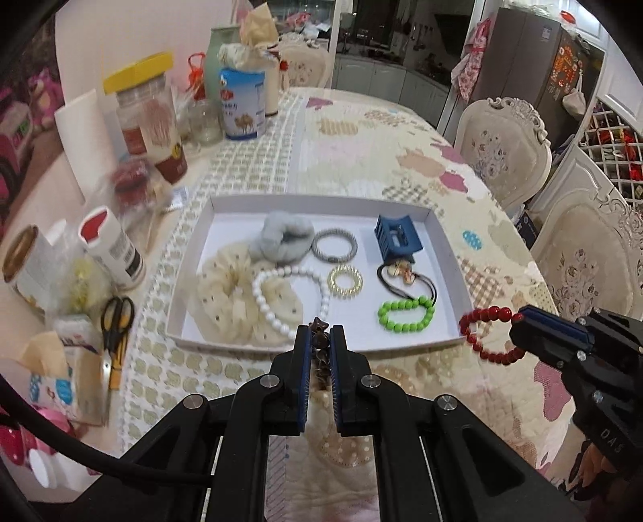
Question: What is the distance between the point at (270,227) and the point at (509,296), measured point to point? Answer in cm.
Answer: Around 36.6 centimetres.

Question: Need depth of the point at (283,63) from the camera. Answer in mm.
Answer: 463 millimetres, roughly.

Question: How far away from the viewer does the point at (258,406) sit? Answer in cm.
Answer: 6.6 centimetres.

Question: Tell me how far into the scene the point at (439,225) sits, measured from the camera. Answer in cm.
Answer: Roughly 33.0 centimetres.

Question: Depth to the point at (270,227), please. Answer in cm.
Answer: I'd estimate 25.8 centimetres.

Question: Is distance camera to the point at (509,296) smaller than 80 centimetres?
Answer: Yes

